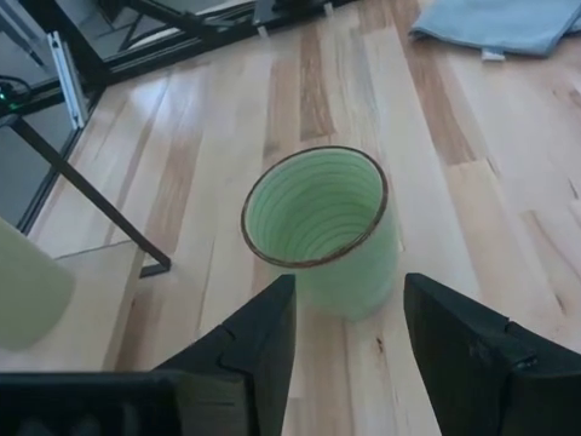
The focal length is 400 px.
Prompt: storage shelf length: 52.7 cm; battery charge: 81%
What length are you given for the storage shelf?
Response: The storage shelf is given as 52.7 cm long.

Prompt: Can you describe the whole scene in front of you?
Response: A pale green cup with a brown rim stands on a light wooden surface, between the two dark fingers of my gripper. A folded blue-grey cloth lies at the top right, and part of another pale green object shows at the left edge. Dark metal framing runs along the top left.

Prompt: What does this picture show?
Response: It shows a pale green cup with a brown rim on a wooden surface, seen from above between two dark gripper fingers.

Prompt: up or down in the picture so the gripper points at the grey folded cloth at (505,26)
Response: up

